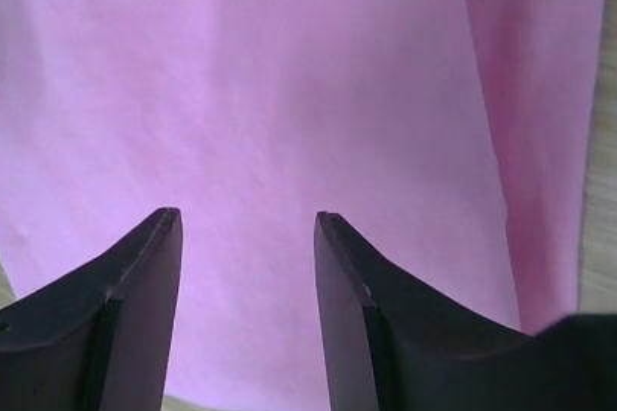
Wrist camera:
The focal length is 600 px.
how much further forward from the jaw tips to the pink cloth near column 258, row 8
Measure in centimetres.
approx. 6.5 cm
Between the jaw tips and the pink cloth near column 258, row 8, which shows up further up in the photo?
the pink cloth near column 258, row 8
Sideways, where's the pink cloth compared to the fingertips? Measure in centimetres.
right 0.3 cm
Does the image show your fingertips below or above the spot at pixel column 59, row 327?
above
